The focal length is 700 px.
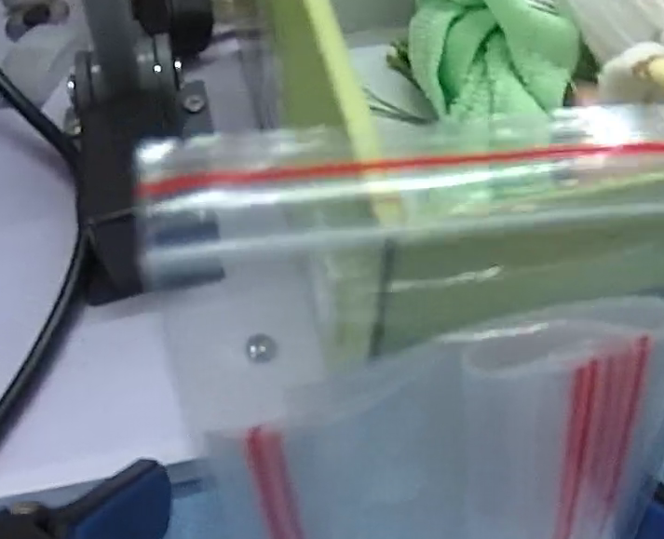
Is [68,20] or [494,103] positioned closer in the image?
[494,103]

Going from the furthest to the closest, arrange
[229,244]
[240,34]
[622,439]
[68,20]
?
[68,20] > [240,34] > [622,439] > [229,244]

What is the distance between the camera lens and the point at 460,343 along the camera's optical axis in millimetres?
87

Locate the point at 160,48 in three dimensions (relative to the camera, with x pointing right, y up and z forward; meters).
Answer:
(-0.050, 0.063, 0.189)

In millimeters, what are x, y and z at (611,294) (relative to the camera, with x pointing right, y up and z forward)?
(37, -3, 88)

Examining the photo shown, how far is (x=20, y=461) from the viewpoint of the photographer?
0.152 m

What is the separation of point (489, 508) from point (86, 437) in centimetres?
10.0

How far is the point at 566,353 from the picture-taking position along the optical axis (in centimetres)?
8.9

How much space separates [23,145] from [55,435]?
10.2 cm

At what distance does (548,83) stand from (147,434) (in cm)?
13.1

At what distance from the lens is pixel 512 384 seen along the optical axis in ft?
0.294

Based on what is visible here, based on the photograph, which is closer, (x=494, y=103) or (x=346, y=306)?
(x=346, y=306)

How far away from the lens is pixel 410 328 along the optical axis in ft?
0.279

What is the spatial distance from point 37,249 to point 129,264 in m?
0.039

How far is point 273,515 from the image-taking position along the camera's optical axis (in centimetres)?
9.5

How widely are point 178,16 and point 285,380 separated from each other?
16.6 centimetres

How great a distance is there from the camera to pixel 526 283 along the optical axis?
0.279 feet

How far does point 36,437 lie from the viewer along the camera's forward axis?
0.511 ft

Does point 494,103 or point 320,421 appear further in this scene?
point 494,103

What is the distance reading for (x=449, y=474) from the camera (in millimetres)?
97

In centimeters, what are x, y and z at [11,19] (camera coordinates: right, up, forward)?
(-13.1, 10.1, 24.7)

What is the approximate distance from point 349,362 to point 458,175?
0.087 ft

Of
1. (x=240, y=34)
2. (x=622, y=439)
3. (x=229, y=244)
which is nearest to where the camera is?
(x=229, y=244)
